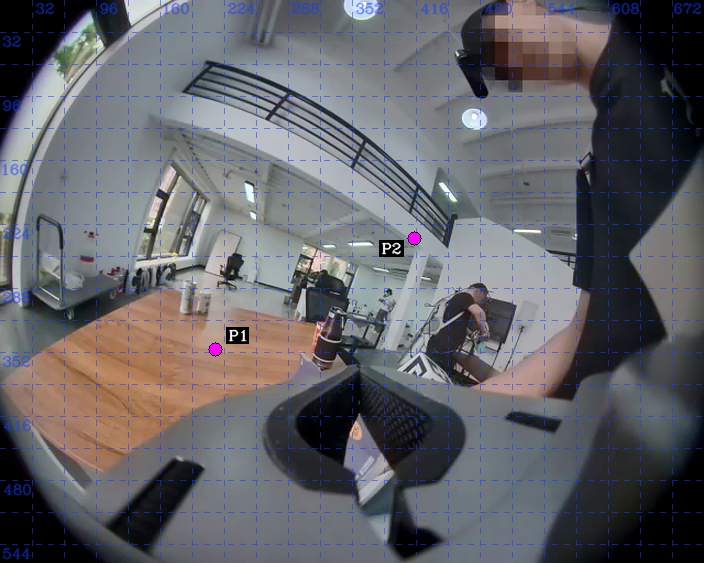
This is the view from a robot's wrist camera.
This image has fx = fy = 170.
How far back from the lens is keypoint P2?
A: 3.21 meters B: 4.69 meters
A
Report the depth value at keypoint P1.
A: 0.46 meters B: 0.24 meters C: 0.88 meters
A
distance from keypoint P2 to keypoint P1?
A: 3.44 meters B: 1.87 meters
A
